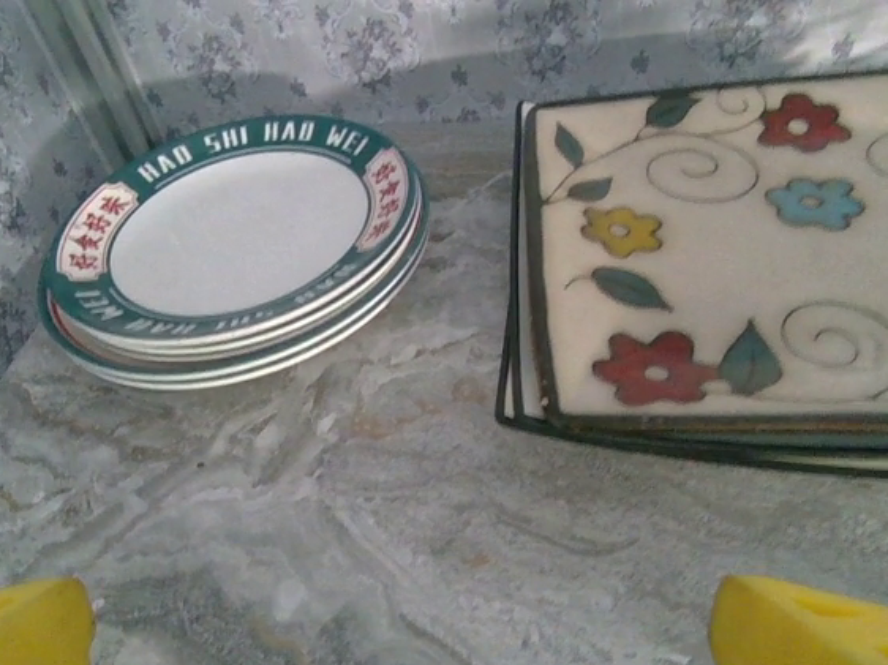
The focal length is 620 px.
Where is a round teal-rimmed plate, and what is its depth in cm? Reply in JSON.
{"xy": [218, 236], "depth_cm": 31.3}
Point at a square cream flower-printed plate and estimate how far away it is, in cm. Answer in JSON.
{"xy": [707, 225], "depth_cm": 25.6}
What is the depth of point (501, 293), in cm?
29.8
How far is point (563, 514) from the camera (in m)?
0.221
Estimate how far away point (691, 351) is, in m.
0.213
